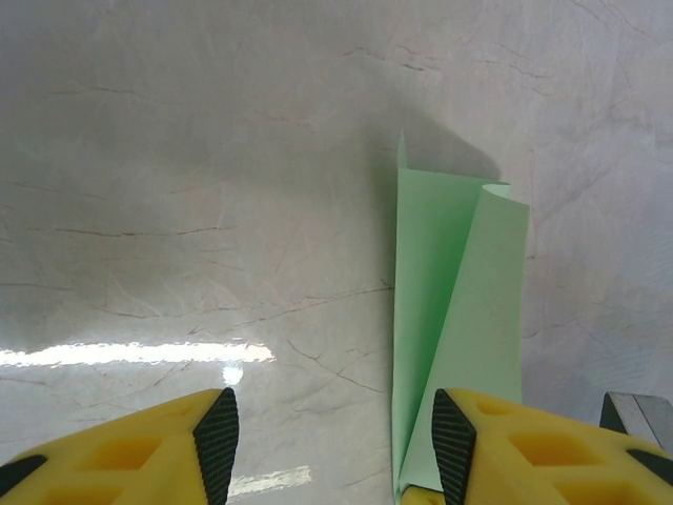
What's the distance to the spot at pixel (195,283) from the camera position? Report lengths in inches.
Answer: 4.8 inches from the camera.
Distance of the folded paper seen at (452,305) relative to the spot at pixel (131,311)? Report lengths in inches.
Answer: Roughly 4.7 inches.
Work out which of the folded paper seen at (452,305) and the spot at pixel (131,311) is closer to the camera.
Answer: The closer one is the spot at pixel (131,311).
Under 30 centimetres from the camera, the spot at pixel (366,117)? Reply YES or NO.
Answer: YES
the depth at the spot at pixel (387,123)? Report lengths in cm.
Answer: 13.9 centimetres, roughly.
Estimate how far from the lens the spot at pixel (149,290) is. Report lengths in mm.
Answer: Roughly 114 millimetres from the viewpoint.
